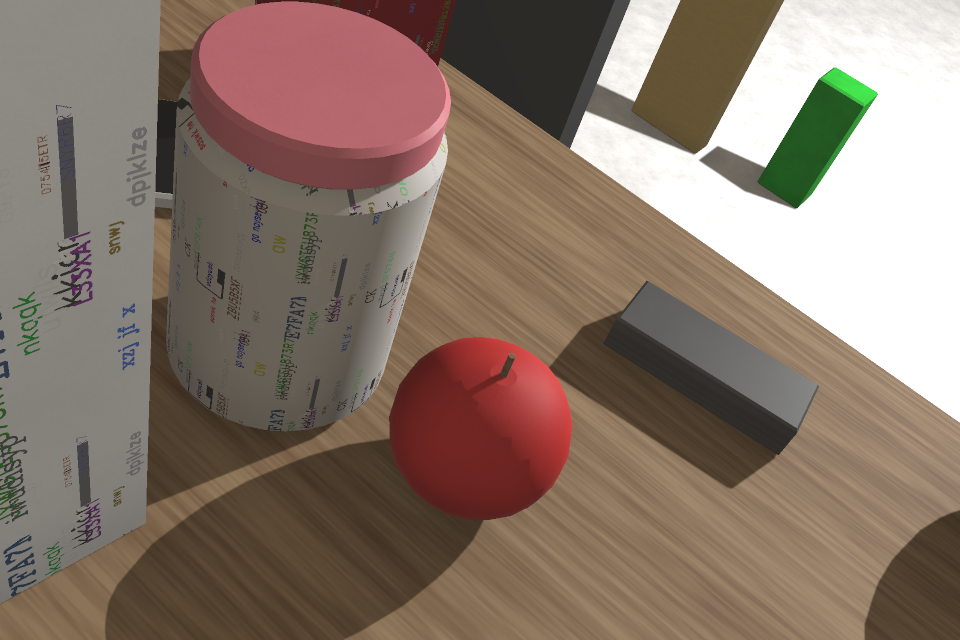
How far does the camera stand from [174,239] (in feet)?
1.035

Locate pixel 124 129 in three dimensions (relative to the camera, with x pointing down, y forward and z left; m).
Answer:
(-0.039, 0.199, 0.073)

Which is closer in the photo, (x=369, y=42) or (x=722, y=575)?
(x=369, y=42)

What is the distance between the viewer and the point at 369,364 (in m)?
0.346

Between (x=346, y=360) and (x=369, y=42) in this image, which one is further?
(x=346, y=360)

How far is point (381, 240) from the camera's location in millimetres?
293

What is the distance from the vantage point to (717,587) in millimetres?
361

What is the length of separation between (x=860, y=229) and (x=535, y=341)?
1.724 meters

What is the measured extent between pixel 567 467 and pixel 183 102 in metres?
0.196

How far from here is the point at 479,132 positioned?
51.6cm

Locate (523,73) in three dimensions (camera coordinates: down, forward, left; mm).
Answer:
(-392, 1543, -69)

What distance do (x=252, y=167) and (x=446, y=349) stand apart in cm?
9.7

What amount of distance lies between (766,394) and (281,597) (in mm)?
217

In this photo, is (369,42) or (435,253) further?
(435,253)

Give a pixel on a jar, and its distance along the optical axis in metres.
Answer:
[298, 209], 0.274 metres

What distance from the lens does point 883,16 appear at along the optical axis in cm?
272.9

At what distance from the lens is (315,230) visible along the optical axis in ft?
0.917

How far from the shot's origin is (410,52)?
0.307m
